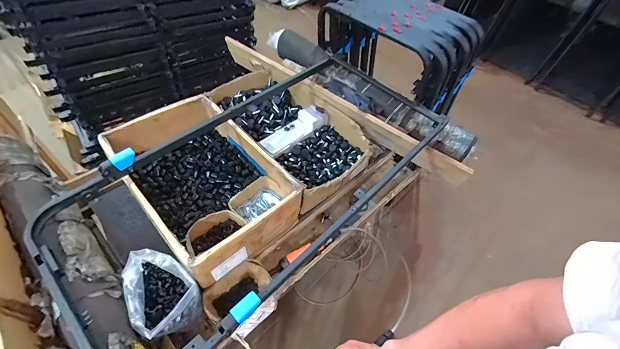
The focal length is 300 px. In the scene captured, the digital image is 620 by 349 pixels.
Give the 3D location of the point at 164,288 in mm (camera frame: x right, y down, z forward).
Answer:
(-342, 268, 698)

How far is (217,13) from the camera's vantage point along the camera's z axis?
181.6cm

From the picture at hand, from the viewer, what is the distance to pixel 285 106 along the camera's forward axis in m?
1.175

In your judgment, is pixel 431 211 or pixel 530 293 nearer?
pixel 530 293

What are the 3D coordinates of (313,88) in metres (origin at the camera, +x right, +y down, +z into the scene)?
(0.015, -0.319, 1.105)

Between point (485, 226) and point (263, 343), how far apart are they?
1.327 meters

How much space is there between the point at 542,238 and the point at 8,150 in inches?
90.62

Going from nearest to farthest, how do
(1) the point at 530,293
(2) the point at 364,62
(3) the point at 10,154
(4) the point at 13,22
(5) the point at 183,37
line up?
(1) the point at 530,293
(3) the point at 10,154
(4) the point at 13,22
(2) the point at 364,62
(5) the point at 183,37

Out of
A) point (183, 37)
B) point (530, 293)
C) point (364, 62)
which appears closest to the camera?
point (530, 293)

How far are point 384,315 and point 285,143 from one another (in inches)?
39.19

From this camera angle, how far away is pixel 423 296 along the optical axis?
1.692 m

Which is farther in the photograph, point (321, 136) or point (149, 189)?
point (321, 136)

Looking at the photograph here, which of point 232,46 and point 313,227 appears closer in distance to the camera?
point 313,227

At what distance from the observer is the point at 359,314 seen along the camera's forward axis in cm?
142.6

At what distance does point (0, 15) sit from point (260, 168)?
1.147 metres

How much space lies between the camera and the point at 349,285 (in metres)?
1.523

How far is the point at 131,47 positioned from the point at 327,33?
94.3 centimetres

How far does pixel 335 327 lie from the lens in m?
1.390

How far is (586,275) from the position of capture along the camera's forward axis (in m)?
0.330

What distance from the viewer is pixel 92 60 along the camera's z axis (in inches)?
53.87

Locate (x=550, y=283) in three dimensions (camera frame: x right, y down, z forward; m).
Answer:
(0.325, 0.147, 0.402)

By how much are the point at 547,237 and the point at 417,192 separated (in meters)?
0.745

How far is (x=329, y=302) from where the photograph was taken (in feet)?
4.841
